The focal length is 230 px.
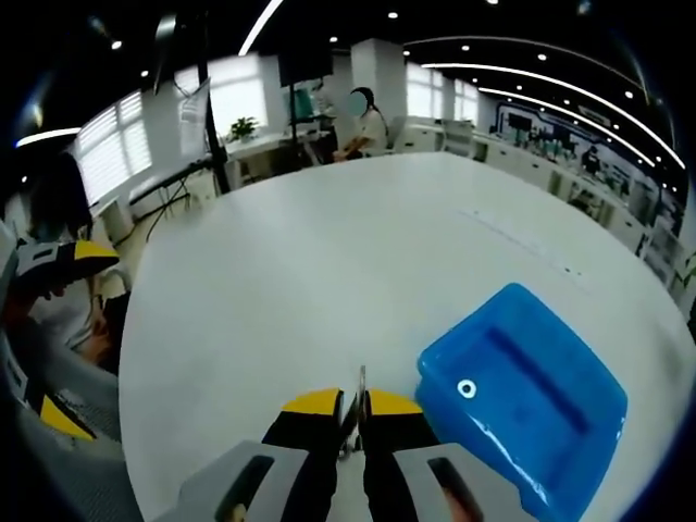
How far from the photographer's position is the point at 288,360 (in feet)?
0.582

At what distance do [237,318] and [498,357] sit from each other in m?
0.250

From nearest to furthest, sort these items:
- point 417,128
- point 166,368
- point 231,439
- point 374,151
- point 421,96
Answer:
point 231,439 → point 166,368 → point 374,151 → point 417,128 → point 421,96

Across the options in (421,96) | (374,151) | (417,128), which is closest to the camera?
(374,151)

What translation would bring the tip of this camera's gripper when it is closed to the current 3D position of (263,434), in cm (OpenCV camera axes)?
(-6.6, 4.8, 0.3)

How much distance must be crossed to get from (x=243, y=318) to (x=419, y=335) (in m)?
0.169

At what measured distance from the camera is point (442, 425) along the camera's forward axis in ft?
0.403

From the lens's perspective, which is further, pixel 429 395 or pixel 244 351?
pixel 244 351

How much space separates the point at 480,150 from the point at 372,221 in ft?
8.943

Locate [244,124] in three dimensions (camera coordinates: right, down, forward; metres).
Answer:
(-1.291, -1.884, 2.095)

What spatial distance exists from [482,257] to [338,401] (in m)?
0.273

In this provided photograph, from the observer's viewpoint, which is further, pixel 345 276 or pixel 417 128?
pixel 417 128

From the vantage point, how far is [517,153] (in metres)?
1.633

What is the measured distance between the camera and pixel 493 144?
5.987 ft

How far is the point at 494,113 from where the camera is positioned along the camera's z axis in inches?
145.88

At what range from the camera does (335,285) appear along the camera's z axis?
0.798 feet

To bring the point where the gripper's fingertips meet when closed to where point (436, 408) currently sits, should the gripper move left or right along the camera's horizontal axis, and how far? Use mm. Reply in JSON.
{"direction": "right", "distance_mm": 51}

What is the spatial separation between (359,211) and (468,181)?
0.387 m

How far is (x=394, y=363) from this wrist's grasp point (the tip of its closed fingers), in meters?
0.056

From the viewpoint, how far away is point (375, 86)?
276.5 cm

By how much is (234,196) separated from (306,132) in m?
1.766

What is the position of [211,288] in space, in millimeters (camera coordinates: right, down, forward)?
(-171, 10, 247)

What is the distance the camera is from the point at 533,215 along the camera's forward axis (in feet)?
1.279

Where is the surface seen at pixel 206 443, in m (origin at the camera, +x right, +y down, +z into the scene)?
(-0.110, 0.124, 0.116)

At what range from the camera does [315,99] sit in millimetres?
1319

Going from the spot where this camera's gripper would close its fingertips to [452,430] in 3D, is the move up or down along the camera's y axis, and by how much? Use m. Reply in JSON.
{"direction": "down", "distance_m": 0.032}
